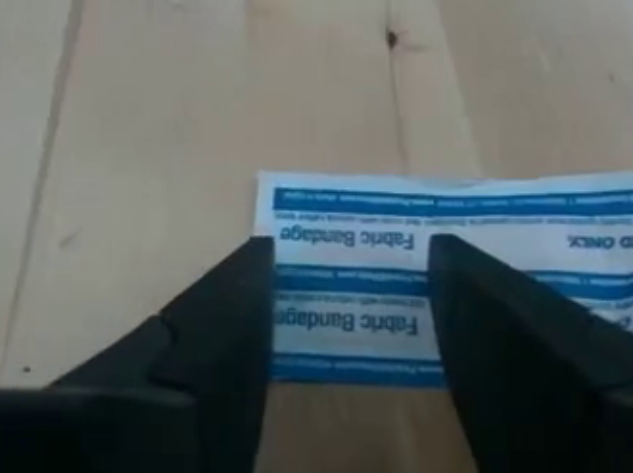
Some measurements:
The camera is separated from the blue-print packet @ [545, 240] by 10.0 centimetres.
To bring the jaws onto the blue-print packet @ [545, 240] vertically in the wrist view, the gripper should travel 0.9 centimetres up.
The side offset from the fingertips to the blue-print packet @ [545, 240] works out to 3.0 centimetres to the right.
